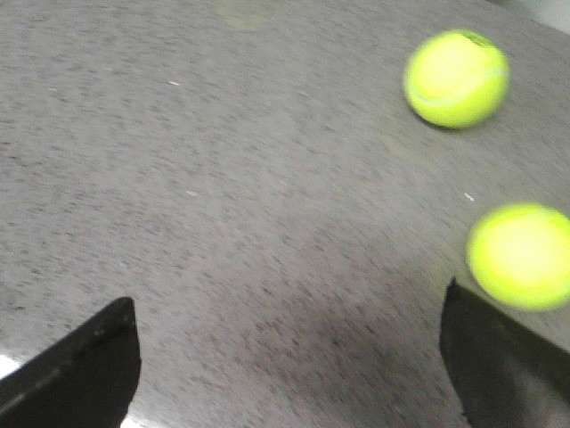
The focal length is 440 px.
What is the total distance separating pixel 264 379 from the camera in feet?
0.91

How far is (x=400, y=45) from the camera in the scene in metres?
0.37

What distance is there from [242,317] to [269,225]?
0.217ft

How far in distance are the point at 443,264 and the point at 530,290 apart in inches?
2.37

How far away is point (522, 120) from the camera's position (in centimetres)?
35.7

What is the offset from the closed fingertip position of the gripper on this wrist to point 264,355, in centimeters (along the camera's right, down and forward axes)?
(-1.4, 6.5, 16.6)

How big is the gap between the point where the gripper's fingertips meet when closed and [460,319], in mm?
41

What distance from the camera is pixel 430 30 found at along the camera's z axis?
0.38m

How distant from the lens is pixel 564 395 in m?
0.07

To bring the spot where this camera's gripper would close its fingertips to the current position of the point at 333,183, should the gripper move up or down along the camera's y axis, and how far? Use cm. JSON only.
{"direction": "up", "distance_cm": 4.7}

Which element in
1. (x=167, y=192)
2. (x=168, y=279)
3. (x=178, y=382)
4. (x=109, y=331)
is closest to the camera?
(x=109, y=331)

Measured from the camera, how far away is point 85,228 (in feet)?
0.99

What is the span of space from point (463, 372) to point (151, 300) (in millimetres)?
227

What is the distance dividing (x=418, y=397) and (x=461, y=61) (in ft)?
0.72

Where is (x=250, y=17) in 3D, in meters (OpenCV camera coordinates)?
(-0.027, -0.158, 0.374)

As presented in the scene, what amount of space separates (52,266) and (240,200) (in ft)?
0.43

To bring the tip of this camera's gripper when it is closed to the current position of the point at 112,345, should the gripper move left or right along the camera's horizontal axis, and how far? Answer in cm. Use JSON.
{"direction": "left", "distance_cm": 4.0}

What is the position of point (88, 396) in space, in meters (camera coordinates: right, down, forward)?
(-0.038, 0.038, 0.087)

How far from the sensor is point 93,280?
0.29 m

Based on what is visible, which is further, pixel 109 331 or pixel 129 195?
pixel 129 195

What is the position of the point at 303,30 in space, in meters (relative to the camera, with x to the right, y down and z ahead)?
(0.018, -0.146, 0.373)

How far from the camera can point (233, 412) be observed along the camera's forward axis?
27.0 centimetres

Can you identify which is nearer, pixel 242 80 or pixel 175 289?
pixel 175 289

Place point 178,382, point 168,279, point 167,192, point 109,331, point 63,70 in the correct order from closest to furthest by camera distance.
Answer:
point 109,331 → point 178,382 → point 168,279 → point 167,192 → point 63,70

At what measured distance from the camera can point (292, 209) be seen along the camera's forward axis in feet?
1.04

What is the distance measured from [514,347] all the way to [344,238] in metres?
0.23
